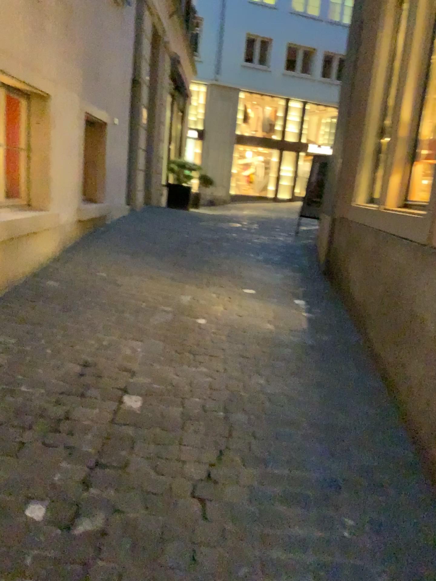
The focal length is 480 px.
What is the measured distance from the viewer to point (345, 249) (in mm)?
4148

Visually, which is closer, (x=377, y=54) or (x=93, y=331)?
(x=93, y=331)

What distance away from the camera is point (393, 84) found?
12.8ft

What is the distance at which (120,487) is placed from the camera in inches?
72.9

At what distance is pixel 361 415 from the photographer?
8.02 feet

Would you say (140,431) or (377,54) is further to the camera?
(377,54)

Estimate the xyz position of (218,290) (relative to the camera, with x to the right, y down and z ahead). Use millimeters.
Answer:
(8, 56, 4277)

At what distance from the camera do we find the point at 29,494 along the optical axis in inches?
69.6

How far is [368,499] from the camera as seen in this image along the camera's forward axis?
186cm

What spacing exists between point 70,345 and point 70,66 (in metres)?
3.28

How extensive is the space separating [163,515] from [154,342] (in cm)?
150

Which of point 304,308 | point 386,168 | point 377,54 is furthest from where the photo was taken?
point 377,54

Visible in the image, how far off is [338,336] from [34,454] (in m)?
2.20

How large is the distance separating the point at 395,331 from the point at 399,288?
232mm

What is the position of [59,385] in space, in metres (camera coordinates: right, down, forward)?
(-0.82, 0.53, 2.50)

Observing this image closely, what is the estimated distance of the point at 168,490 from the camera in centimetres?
186

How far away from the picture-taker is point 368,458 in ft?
6.91

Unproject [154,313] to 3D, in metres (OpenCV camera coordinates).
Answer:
(-0.47, 0.22, 3.64)

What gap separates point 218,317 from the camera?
12.0 ft

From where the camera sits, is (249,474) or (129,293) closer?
(249,474)

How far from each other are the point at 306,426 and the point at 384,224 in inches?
57.6

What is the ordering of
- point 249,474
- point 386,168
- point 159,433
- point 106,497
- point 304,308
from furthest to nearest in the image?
point 304,308, point 386,168, point 159,433, point 249,474, point 106,497

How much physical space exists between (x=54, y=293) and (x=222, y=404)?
1.91m
